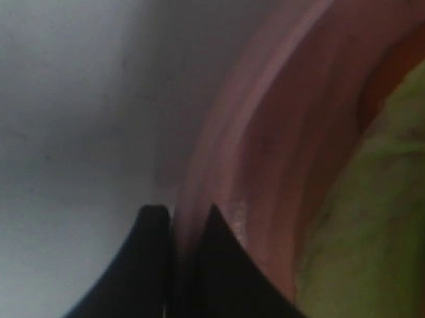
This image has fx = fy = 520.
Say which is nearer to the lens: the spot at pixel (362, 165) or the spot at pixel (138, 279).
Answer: the spot at pixel (138, 279)
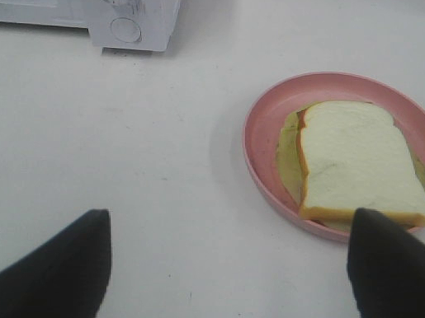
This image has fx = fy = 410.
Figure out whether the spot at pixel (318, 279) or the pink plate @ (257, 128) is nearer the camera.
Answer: the spot at pixel (318, 279)
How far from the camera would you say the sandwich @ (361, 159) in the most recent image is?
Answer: 375mm
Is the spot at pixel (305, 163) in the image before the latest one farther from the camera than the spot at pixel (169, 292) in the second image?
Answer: no
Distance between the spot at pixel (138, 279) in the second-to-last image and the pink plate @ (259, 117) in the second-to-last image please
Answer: 57mm
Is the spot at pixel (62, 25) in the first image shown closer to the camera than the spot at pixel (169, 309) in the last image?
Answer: yes
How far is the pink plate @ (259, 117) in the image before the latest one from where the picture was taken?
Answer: 129mm
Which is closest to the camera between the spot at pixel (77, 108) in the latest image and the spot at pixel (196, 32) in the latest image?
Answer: the spot at pixel (77, 108) in the latest image
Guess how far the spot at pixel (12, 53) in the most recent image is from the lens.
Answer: 536mm
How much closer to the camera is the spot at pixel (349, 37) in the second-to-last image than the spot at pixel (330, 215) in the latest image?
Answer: 228mm
